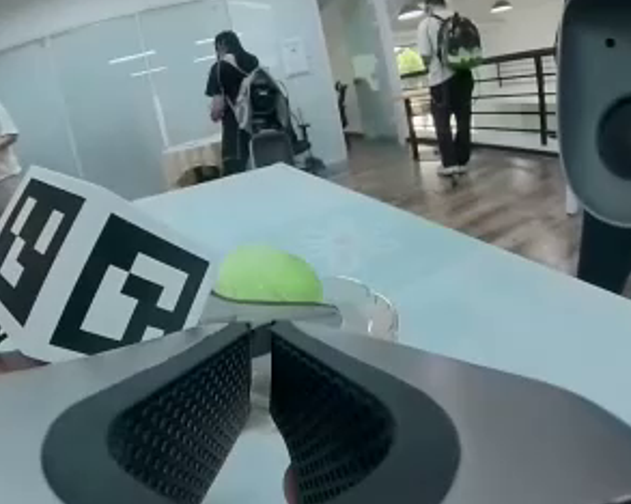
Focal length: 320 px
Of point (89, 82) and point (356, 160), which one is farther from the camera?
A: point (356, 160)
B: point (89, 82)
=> A
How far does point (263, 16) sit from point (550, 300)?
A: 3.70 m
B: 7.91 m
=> A
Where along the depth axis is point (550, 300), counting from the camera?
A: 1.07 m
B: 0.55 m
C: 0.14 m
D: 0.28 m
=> D
